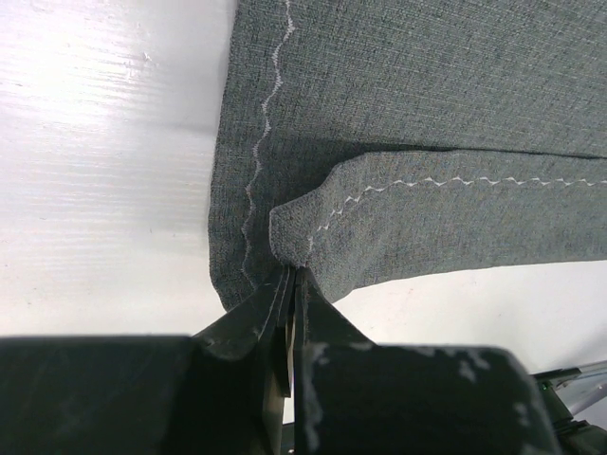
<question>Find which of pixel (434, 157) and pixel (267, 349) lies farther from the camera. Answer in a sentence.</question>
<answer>That's pixel (434, 157).</answer>
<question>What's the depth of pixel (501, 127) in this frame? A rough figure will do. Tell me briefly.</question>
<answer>Close to 20 cm.</answer>
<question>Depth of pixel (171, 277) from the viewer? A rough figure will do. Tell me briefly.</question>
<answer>Roughly 22 cm.</answer>
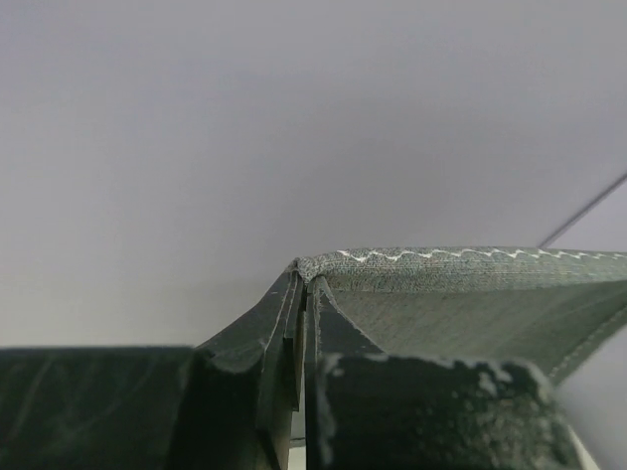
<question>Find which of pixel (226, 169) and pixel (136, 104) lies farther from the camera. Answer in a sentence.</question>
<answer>That's pixel (226, 169).</answer>
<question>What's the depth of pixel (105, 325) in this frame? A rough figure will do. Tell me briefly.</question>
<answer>Close to 44 cm.</answer>
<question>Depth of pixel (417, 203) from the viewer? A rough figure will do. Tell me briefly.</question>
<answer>Roughly 50 cm.</answer>
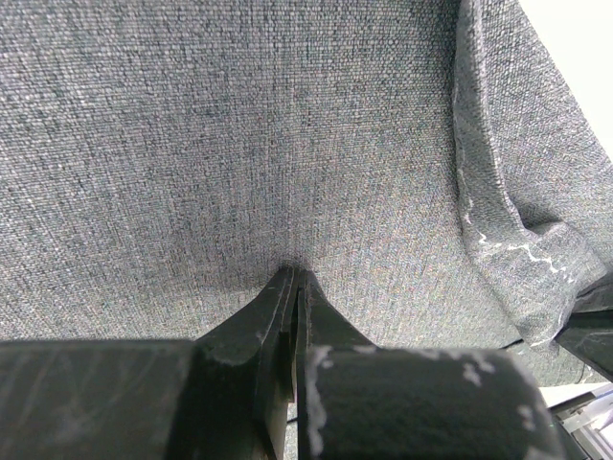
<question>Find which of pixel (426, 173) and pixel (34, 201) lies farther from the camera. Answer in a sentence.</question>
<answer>That's pixel (426, 173).</answer>
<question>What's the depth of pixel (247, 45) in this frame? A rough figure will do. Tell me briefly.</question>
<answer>Close to 9 cm.</answer>
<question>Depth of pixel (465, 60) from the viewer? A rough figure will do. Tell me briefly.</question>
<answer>Roughly 11 cm.</answer>
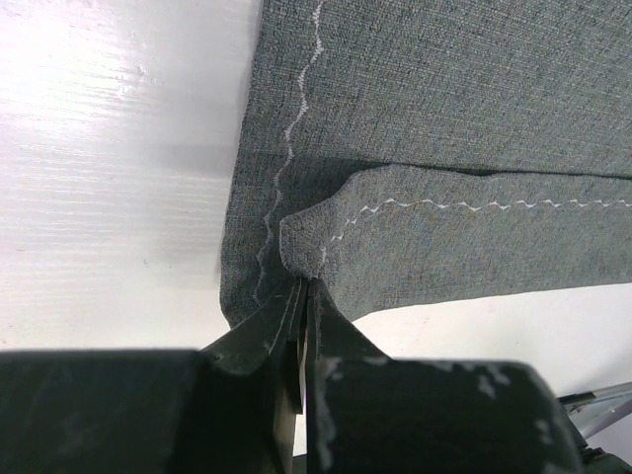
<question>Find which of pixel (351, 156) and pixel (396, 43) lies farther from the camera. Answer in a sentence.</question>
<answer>That's pixel (351, 156).</answer>
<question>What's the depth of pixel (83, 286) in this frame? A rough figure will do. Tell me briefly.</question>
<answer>Close to 18 cm.</answer>
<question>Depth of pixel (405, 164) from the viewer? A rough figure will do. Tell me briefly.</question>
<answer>Roughly 19 cm.</answer>
